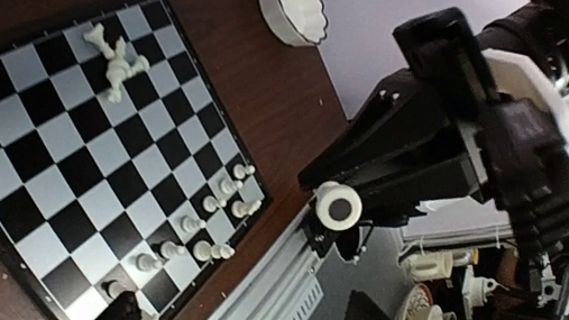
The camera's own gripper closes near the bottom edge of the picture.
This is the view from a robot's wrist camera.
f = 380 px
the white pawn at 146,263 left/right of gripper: Left
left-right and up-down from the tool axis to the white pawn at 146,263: Left by 8.2 cm, down by 14.9 cm
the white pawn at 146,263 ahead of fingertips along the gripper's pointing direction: 15.6 cm
